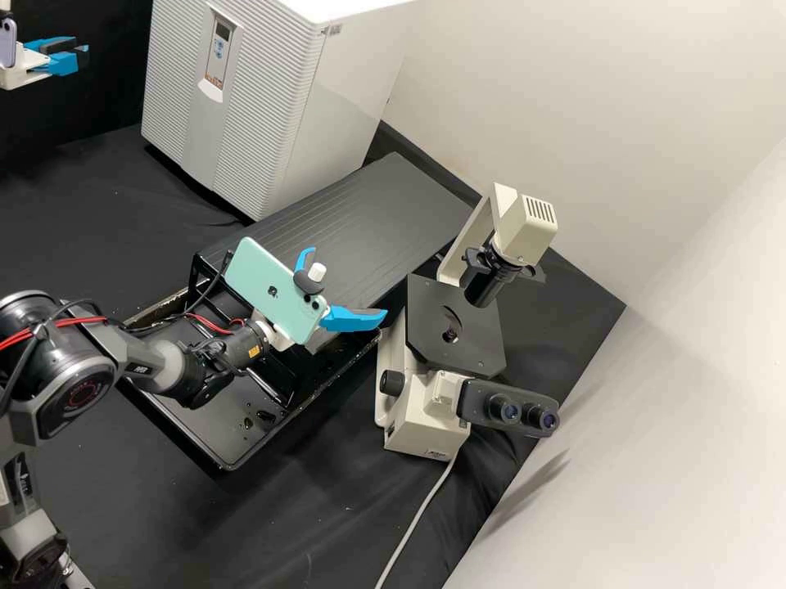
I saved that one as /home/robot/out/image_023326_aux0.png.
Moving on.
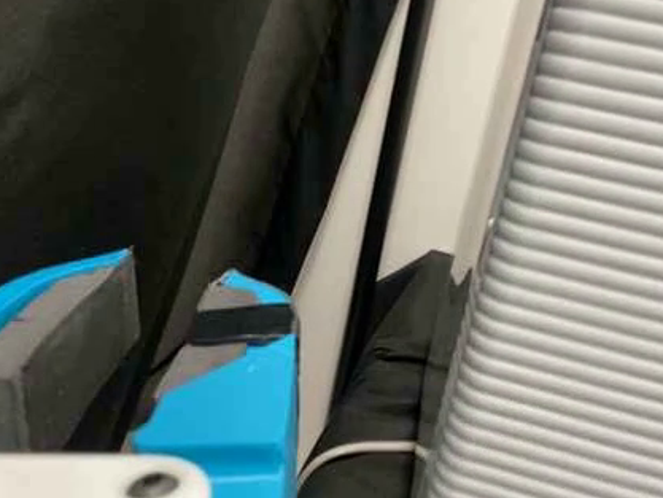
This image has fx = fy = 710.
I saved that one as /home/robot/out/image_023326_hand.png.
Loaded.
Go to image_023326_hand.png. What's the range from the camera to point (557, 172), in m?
Approx. 0.235 meters.

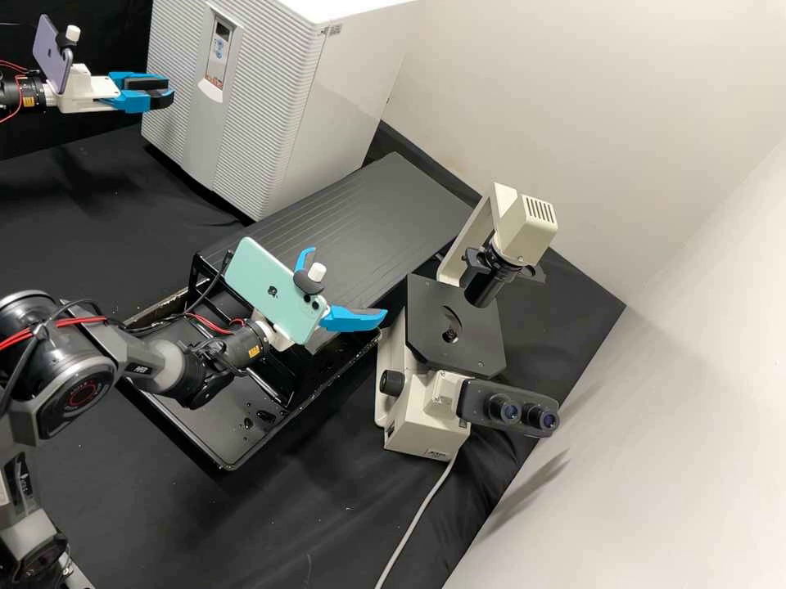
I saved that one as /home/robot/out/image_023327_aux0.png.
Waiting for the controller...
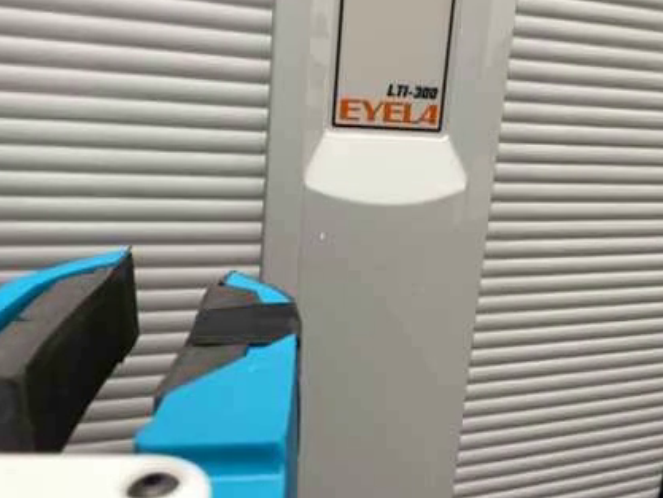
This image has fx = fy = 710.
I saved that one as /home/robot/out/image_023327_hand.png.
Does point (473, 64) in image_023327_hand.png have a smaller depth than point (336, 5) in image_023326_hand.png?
Yes.

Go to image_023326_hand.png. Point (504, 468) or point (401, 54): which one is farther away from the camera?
Point (401, 54).

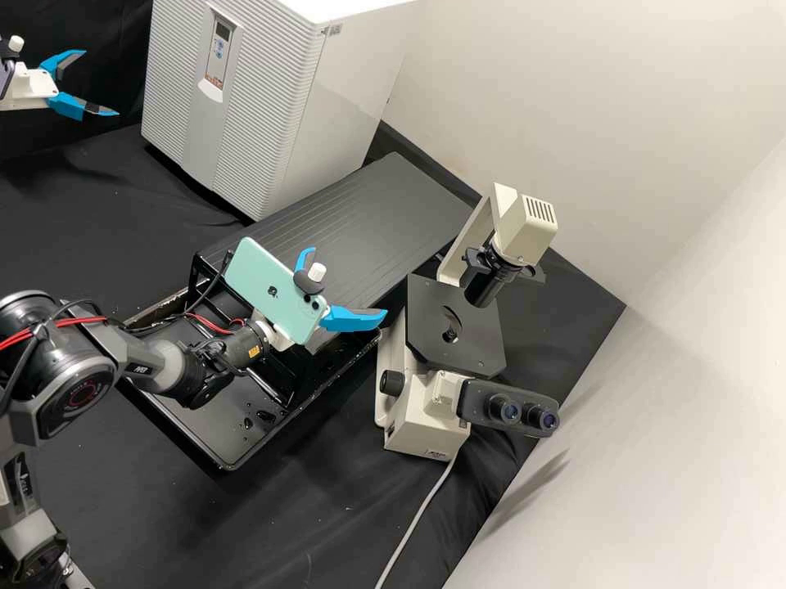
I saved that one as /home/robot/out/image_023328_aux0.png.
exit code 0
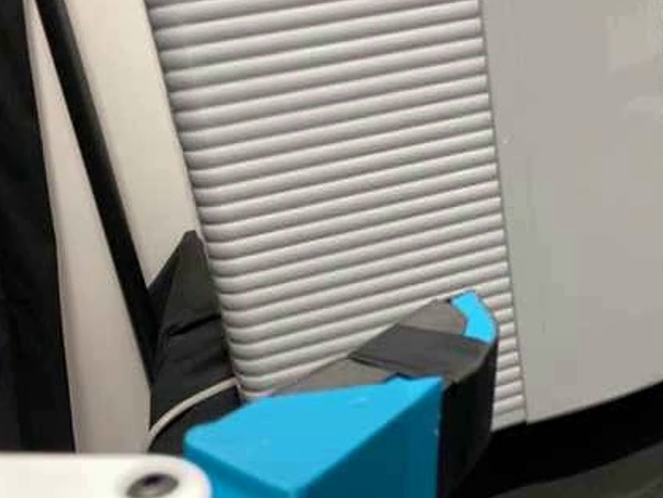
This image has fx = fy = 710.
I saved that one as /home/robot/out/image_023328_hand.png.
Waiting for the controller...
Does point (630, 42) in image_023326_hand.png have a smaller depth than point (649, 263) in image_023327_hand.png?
Yes.

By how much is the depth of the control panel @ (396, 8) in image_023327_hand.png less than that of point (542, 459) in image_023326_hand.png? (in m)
0.039 meters.

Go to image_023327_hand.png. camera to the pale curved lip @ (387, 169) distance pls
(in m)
Approx. 0.238 meters.

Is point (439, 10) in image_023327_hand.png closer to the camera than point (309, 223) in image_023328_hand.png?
Yes.

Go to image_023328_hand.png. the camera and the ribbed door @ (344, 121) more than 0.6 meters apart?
No.

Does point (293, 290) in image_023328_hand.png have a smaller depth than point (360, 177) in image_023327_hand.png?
No.

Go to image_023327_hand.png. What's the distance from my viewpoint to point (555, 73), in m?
Approx. 0.249 meters.

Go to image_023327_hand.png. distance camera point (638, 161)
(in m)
Approx. 0.272 meters.

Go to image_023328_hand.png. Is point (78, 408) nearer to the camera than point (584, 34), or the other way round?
Point (584, 34).

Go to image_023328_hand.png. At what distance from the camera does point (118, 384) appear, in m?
Approx. 0.992 meters.

